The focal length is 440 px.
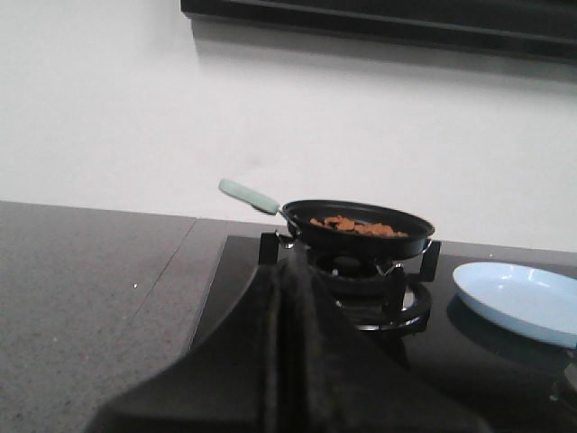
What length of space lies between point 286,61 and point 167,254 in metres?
0.349

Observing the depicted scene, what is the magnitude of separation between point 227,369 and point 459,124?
0.743 metres

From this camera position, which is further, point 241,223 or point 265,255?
point 241,223

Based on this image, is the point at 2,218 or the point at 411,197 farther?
the point at 411,197

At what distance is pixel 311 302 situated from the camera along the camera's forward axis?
9.9cm

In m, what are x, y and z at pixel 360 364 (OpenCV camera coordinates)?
(0.011, 0.027, 0.071)

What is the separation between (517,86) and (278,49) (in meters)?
0.392

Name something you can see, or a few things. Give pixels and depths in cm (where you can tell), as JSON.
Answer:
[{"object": "pale green handle", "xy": [250, 195], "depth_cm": 41.3}, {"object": "orange-brown meat", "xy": [356, 226]}]

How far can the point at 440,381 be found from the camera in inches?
13.73

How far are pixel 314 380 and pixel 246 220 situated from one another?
69.4cm

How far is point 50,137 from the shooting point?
708 millimetres

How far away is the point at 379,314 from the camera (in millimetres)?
421

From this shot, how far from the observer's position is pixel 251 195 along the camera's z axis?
41.4 cm

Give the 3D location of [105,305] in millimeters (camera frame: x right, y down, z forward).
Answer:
(-173, 103, 421)

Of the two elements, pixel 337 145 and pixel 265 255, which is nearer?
pixel 265 255

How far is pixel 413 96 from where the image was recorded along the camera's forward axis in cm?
72.0

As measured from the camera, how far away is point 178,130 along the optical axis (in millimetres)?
715

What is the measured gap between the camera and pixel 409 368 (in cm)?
36.2
